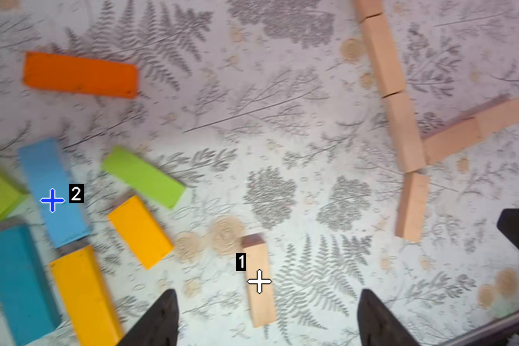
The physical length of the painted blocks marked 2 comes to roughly 8.6 centimeters.
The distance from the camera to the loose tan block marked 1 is 26.2 centimeters.
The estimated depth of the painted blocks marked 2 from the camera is 22.5 centimeters.
